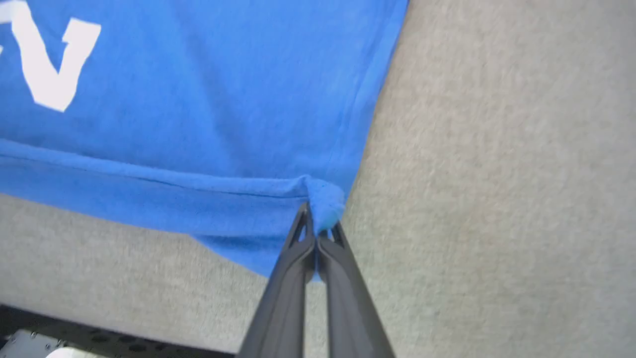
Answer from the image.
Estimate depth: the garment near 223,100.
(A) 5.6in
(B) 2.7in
A
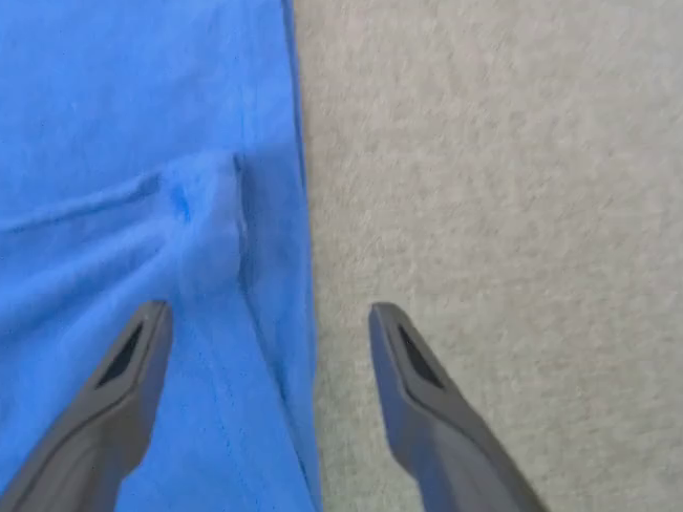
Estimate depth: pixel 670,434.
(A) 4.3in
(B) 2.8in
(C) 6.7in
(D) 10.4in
C
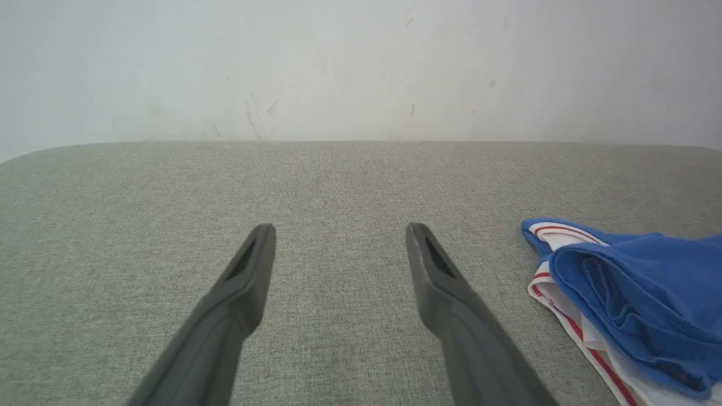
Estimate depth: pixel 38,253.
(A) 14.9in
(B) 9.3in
B
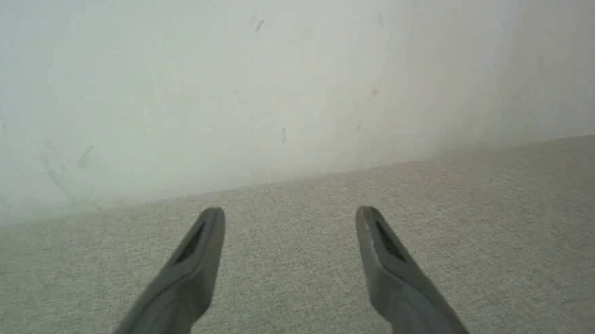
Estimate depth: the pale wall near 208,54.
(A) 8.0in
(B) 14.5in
B
